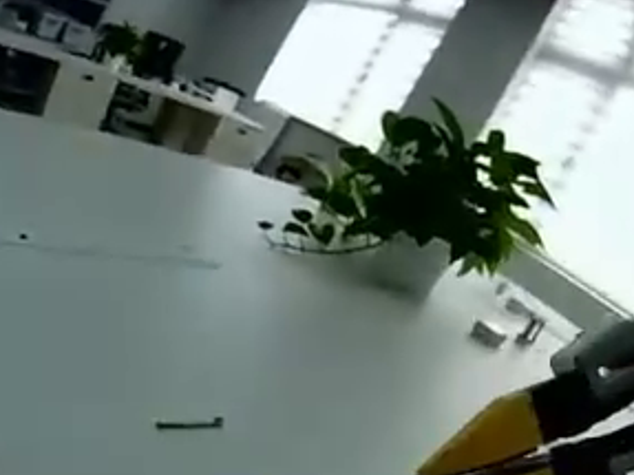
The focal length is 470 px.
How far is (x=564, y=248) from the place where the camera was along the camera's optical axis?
2233mm

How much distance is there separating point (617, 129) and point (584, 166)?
0.976 ft

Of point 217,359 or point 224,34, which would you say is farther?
point 224,34

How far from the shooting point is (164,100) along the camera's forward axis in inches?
151.33

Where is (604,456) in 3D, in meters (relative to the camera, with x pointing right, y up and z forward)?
(0.102, -0.076, 0.131)

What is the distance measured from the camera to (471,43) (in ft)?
9.07

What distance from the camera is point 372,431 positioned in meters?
0.38

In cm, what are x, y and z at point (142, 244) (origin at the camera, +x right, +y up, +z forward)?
(-21.0, -0.3, 53.6)

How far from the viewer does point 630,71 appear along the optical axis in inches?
82.68

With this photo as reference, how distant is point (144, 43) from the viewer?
3011 mm

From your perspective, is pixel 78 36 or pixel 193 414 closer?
pixel 193 414

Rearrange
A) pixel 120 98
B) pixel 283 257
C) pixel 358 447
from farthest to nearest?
pixel 120 98 > pixel 283 257 > pixel 358 447

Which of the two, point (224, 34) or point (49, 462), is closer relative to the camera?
point (49, 462)

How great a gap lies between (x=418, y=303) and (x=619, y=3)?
262.1 centimetres

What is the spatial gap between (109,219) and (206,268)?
0.478ft

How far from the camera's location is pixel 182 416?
299mm

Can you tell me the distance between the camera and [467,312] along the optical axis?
96.4 centimetres

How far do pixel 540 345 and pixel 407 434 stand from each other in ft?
2.50

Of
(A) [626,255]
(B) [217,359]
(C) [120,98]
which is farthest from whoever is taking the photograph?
(C) [120,98]

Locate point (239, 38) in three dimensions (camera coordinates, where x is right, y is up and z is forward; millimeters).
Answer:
(-888, 2174, 4749)

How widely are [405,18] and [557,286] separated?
233.4 cm

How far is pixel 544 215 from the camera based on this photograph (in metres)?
2.33

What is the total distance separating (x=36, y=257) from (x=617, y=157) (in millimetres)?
2564
